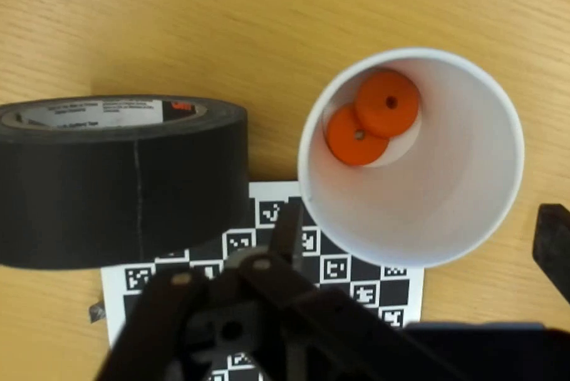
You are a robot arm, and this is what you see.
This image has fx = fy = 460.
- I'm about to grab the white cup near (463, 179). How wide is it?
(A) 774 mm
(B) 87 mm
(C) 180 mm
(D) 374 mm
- (B)
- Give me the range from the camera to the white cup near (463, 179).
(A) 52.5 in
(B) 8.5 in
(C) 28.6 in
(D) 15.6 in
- (B)
